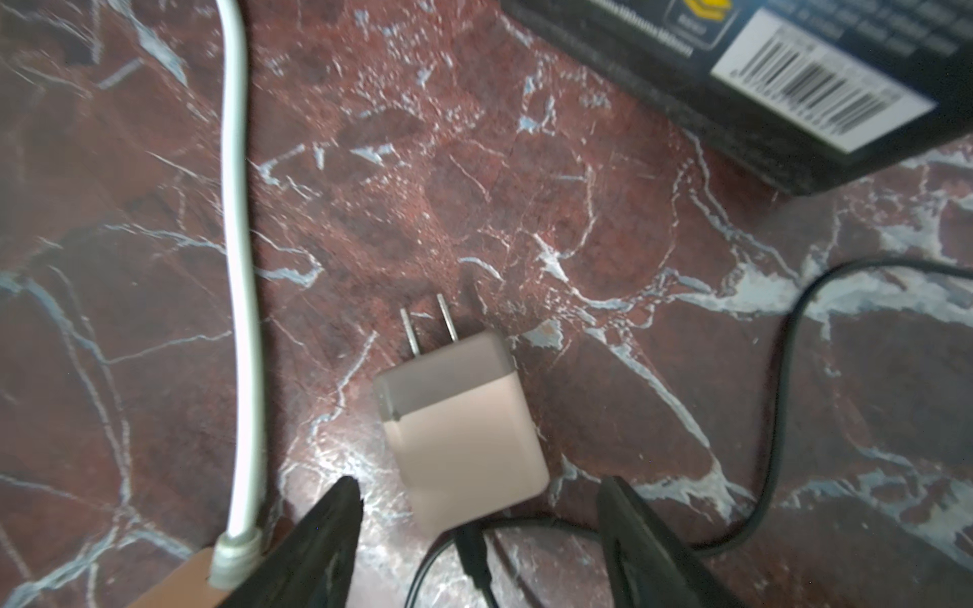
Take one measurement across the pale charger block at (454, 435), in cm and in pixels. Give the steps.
Physical size ≈ 4.1 cm
Opposite edges: (394, 457), (529, 408)
Size in pixels = √((529 − 394)² + (457 − 408)²) = 144 px
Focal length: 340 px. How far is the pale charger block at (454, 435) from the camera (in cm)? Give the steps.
Distance from the camera = focal length × physical size ÷ size in pixels = 340 × 4.1 ÷ 144 = 9.7 cm
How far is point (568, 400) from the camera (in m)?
0.12
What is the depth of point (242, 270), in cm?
12.7
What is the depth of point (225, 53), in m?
0.14
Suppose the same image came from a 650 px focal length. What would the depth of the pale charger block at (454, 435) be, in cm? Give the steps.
Distance from the camera = focal length × physical size ÷ size in pixels = 650 × 4.1 ÷ 144 = 18.5 cm
